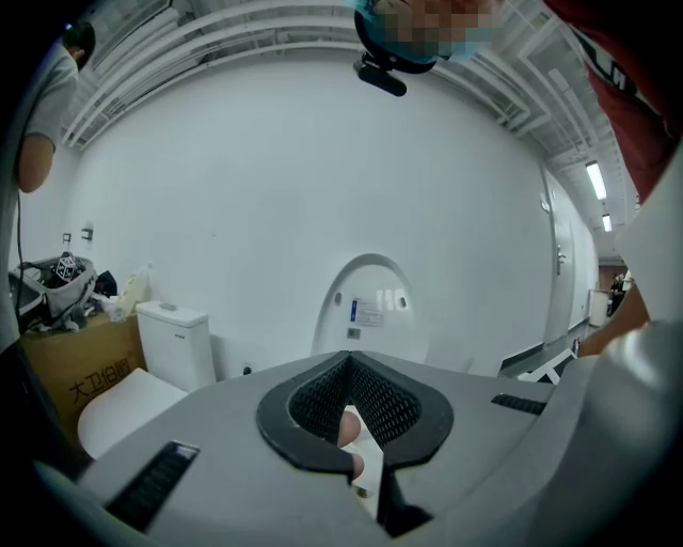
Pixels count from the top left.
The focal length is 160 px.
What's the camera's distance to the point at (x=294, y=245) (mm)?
644
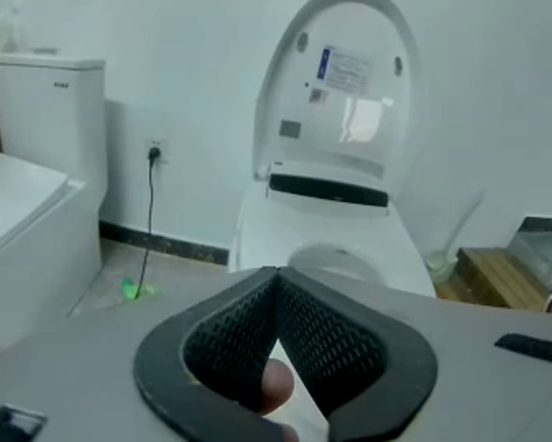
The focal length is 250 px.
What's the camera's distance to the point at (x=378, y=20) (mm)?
469
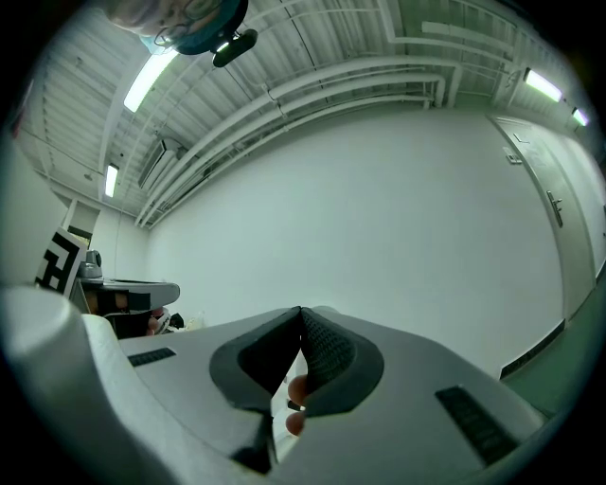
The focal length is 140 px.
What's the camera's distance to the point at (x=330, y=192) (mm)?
939
